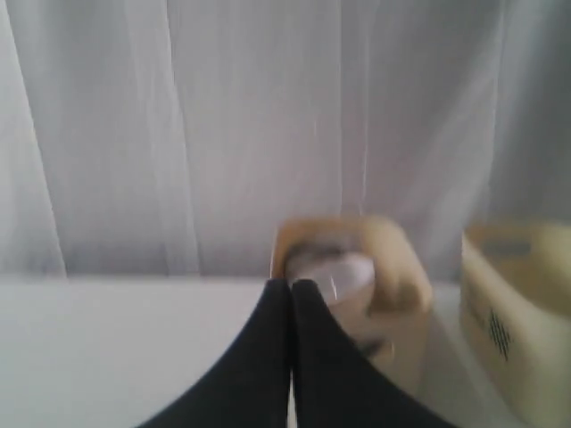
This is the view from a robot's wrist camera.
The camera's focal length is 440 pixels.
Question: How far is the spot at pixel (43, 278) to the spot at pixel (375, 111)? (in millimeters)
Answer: roughly 667 mm

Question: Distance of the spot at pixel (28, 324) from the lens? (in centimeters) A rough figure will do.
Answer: Estimated at 68 cm.

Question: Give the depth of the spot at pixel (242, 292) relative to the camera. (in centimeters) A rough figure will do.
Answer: 75 cm, roughly.

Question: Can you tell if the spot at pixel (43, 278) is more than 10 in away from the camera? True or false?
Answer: true

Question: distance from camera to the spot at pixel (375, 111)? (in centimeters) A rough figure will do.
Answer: The depth is 74 cm.

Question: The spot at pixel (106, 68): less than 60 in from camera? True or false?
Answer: true

